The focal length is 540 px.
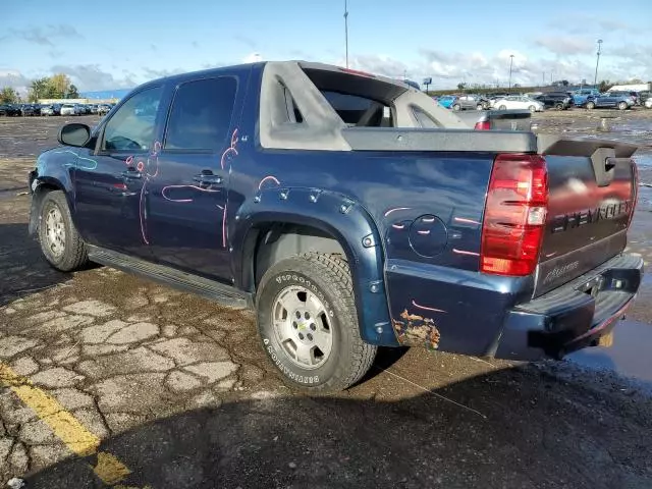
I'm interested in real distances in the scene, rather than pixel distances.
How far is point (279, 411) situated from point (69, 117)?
225ft

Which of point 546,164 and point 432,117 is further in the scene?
point 432,117

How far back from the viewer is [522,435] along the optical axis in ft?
9.21

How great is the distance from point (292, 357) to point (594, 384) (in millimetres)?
1875

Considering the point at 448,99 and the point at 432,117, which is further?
the point at 448,99

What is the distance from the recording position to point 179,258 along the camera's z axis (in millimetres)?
3840

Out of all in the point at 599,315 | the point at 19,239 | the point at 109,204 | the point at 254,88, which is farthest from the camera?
the point at 19,239

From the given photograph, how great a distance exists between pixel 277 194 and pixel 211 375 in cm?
123

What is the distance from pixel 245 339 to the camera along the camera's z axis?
3.93m

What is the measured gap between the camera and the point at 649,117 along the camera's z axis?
38.4 m

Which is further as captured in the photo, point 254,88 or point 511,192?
point 254,88

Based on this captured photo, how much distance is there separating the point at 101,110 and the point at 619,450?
78.7 m

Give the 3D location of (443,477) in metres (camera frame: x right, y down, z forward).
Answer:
(0.53, 1.05, 2.46)

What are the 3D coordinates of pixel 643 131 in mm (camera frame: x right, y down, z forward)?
(14554, -5163, 24953)

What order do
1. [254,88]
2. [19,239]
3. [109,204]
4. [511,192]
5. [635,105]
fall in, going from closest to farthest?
[511,192] < [254,88] < [109,204] < [19,239] < [635,105]

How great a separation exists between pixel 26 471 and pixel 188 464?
720mm

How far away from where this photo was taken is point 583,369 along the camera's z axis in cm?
359

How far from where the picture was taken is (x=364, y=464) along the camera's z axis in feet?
8.35

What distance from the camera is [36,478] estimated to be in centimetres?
242

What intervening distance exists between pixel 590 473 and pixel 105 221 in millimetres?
3761

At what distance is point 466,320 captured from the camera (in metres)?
2.49

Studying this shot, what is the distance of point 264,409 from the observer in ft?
9.88

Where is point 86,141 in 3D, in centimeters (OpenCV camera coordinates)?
(-208, -90, 472)
